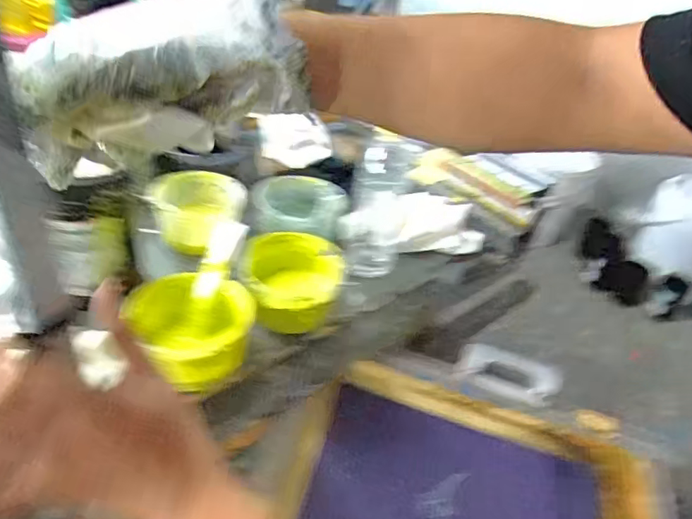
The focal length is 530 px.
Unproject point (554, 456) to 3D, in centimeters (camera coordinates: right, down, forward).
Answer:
(26.1, 24.9, 69.1)

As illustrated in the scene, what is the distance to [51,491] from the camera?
0.863 ft

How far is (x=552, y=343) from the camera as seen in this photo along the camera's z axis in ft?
6.528

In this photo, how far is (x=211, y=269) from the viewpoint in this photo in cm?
56.2

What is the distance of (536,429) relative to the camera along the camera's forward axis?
70.4 centimetres

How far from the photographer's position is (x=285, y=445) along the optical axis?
61.8 centimetres

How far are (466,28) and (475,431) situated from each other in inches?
20.73

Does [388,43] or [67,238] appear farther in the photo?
[67,238]

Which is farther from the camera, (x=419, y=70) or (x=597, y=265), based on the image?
(x=597, y=265)

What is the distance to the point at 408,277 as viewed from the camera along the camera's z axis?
2.384ft

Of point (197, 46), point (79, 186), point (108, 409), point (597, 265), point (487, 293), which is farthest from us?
point (597, 265)

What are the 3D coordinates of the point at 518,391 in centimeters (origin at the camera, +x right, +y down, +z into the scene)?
(22.6, 17.5, 72.0)

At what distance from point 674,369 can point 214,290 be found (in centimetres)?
190.2

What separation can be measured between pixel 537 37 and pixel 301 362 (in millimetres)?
440

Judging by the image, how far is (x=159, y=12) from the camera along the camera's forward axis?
33.3 cm

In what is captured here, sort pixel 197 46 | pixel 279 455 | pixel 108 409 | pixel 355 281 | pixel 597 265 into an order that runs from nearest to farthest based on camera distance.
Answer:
pixel 108 409 → pixel 197 46 → pixel 279 455 → pixel 355 281 → pixel 597 265

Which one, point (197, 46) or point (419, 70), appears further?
point (419, 70)

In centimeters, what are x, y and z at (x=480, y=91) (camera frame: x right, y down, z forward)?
(8.1, -10.3, 33.0)

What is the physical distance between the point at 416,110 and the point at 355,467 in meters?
0.449

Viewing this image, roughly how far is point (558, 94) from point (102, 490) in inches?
13.44

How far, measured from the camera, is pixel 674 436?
1.672 meters

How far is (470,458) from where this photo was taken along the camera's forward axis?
0.670 metres

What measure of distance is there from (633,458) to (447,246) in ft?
1.154
